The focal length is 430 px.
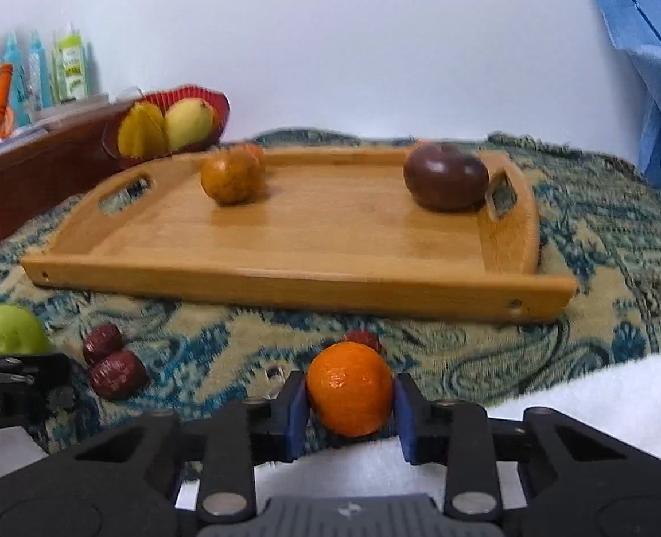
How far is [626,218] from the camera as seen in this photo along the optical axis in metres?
0.315

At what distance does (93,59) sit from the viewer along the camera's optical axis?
2.684 feet

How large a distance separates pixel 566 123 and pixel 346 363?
0.745m

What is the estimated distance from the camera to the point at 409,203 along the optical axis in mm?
331

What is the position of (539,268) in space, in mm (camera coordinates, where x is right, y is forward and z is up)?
(131, 246, 0)

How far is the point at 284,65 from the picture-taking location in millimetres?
747

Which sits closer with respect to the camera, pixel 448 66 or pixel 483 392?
pixel 483 392

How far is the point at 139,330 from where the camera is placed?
0.234m

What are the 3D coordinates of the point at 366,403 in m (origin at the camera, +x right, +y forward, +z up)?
(0.011, 0.124, -0.041)

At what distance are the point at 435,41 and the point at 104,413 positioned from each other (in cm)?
73.6

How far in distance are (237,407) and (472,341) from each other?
14.2cm

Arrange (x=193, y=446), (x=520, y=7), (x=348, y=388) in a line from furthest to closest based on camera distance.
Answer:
(x=520, y=7) → (x=348, y=388) → (x=193, y=446)

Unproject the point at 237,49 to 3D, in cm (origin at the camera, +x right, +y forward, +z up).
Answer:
(-18.7, 75.0, 43.0)

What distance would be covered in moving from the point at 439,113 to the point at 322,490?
2.366 feet

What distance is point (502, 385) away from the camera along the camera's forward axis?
0.577 feet

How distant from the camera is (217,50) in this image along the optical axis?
0.758 meters

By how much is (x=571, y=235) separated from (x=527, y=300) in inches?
5.03

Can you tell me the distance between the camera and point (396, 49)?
0.688 m

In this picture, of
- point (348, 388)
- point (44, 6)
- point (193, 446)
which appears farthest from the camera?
point (44, 6)

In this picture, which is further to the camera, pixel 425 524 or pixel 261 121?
pixel 261 121

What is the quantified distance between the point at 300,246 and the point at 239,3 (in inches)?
26.54

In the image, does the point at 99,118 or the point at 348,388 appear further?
the point at 99,118

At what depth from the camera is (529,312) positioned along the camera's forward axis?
0.646ft
